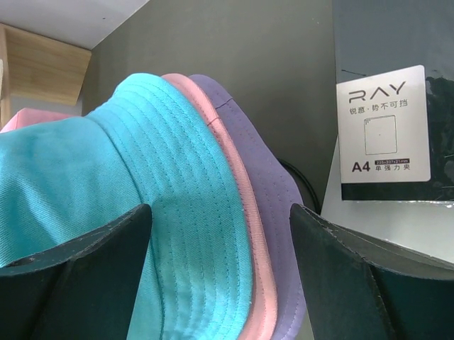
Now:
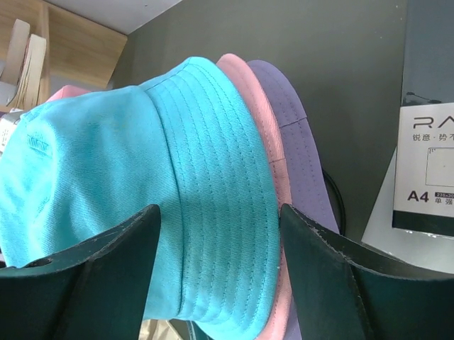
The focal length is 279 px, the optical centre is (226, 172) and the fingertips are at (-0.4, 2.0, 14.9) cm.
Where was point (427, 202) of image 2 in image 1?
[369, 171]
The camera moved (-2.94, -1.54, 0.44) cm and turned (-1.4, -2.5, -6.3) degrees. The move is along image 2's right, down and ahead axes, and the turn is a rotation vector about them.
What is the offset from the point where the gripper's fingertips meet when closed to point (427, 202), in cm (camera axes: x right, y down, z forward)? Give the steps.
Match in image 1: (369, 171)
Lens distortion: small
Corrected for the turn = (369, 171) rotated by (1.4, 2.5, 6.3) degrees = (384, 181)
Parallax in x = 384 − 427 = -43 px
Pixels from centre = 384 − 226 = 158 px
Depth = (focal length × move right − pixels from centre × move ahead) / parallax = (279 × (-2.94) − 158 × 0.44) / (-43) = (-820.26 − 69.52) / (-43) = -889.78 / (-43) = 20.7 cm
Right of the camera ≈ 15.1 cm
Down from the camera ≈ 2.3 cm
Offset = (right, down, depth) − fingertips = (15.1, 2.3, 20.7) − (-0.4, 2.0, 14.9) = (15.5, 0.3, 5.8) cm
Between the fingers? no
